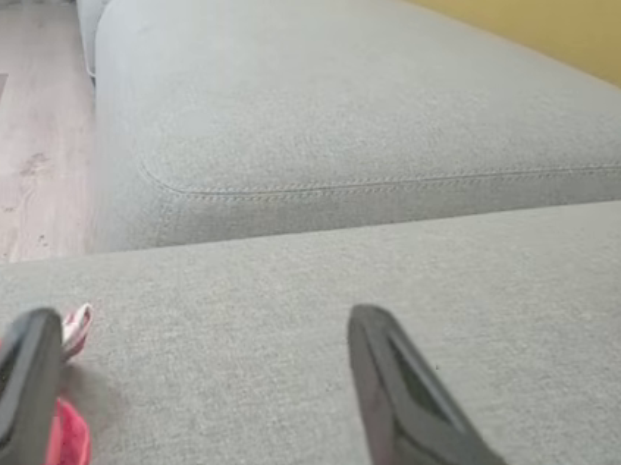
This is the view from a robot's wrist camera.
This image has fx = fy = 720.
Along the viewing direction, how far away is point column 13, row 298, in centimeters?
32.9 centimeters.
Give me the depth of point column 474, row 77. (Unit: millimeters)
757 millimeters.
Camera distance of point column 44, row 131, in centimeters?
165.3 centimeters.
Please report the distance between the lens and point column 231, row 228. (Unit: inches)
22.1 inches.
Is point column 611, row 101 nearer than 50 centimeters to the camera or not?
Nope.
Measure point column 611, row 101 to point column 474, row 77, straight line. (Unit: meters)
0.132 meters.
